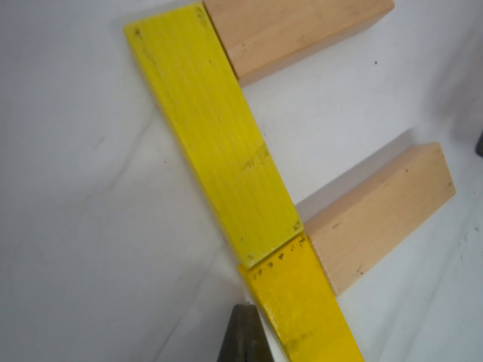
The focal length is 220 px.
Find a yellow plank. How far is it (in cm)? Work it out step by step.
Pixel: (173, 42)
Edge pixels: (183, 148), (252, 117)
Size in the image = √((252 − 183)² + (148 − 117)²) = 76 px
Real size ≈ 2.7 cm
Distance from the camera = focal length × real size / size in the image = 220 × 2.7 / 76 = 7.8 cm
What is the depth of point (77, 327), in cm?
7.8
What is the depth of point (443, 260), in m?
0.13
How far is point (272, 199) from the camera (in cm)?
8.5
